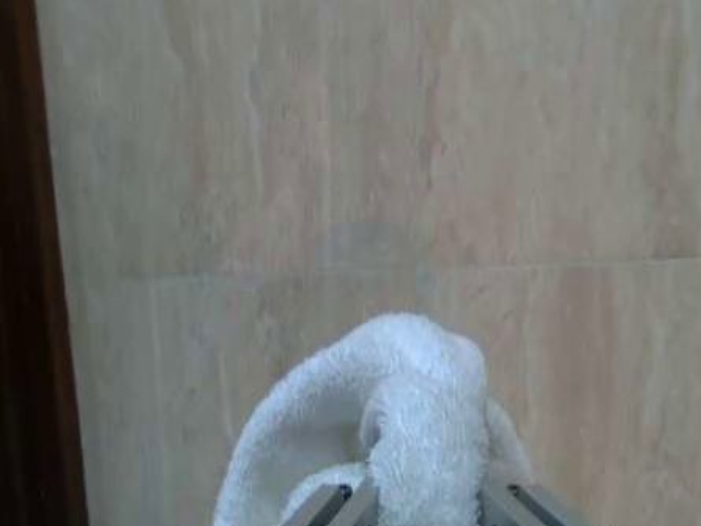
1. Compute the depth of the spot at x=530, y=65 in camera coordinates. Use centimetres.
34.9 centimetres
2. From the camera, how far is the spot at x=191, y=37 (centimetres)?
35.5 centimetres
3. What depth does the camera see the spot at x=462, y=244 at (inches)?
14.1 inches
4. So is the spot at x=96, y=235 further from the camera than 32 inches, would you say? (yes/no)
no
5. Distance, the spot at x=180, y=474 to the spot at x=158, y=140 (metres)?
0.178 metres
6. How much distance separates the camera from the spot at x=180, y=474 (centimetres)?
37.5 centimetres
